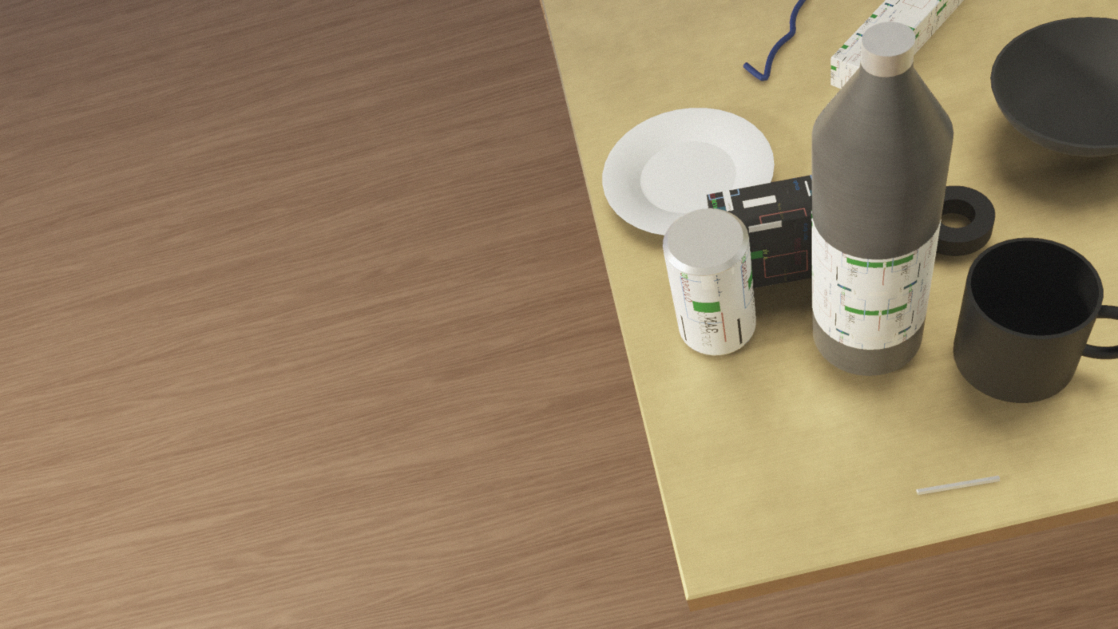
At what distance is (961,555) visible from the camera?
5.091 ft

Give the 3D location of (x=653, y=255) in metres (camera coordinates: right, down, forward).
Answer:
(0.088, -0.055, 0.930)

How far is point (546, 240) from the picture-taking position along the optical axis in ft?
6.852

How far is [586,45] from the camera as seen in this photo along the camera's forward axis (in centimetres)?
111.6

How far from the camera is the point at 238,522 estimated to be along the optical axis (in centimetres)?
185.5

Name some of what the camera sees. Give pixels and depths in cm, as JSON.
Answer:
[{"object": "bottle", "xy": [877, 207], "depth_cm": 64.6}]

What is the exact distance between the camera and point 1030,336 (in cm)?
70.4

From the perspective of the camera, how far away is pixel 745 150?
0.965 m

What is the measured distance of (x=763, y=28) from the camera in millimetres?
1073

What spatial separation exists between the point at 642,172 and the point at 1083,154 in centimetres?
38.7

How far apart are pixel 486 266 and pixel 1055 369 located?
4.750ft

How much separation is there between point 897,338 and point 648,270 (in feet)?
0.785

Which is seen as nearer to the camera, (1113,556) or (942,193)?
(942,193)

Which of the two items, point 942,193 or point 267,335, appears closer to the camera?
point 942,193

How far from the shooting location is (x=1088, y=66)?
933 millimetres

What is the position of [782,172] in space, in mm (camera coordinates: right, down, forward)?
(213, -135, 953)

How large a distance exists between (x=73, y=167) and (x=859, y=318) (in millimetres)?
2352

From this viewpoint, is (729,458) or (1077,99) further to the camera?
(1077,99)
